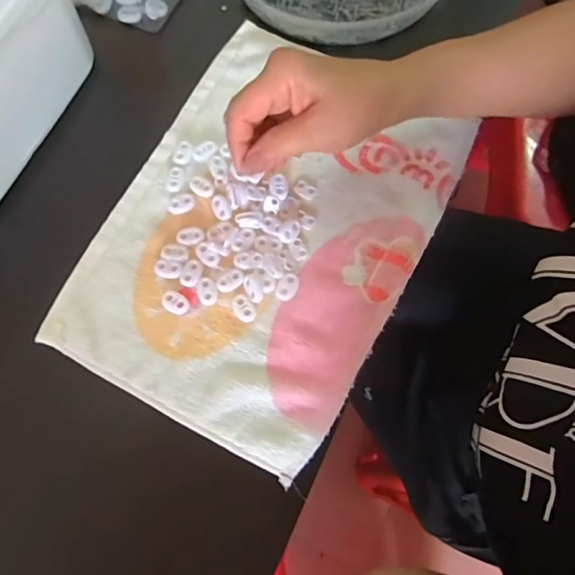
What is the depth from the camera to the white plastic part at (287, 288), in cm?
37.6
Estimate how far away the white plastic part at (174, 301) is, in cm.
37.7
